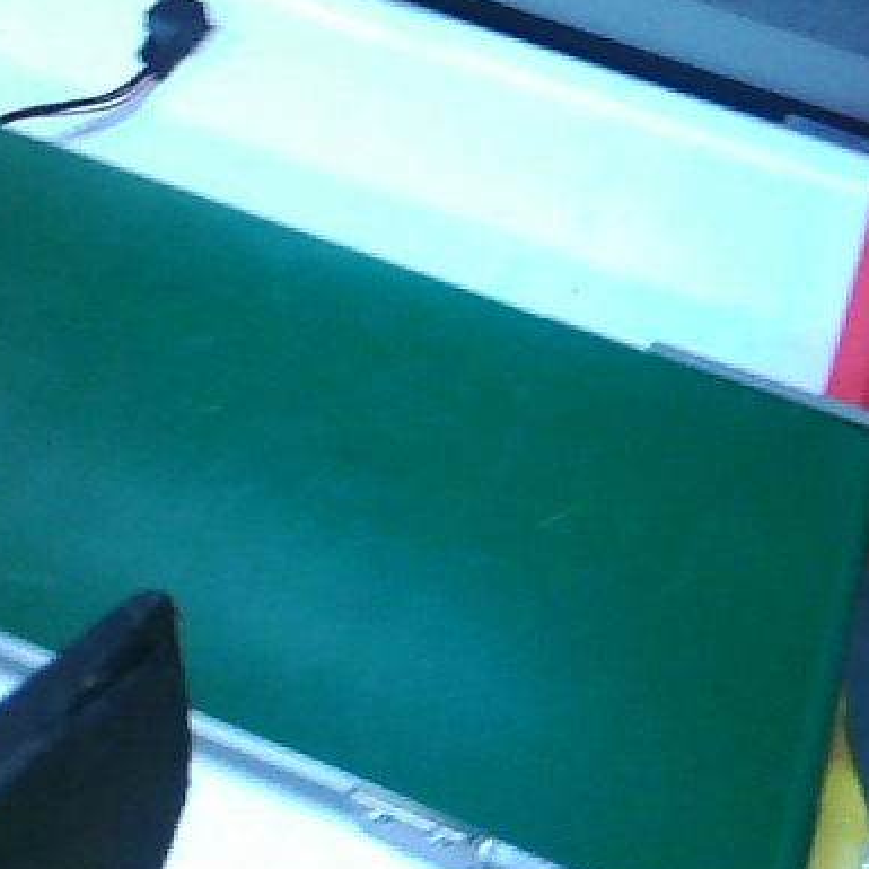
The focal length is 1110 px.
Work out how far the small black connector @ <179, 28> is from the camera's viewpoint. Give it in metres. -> 0.466 m
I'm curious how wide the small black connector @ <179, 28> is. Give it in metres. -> 0.023 m
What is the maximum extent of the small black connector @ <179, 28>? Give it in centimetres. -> 3.6 cm
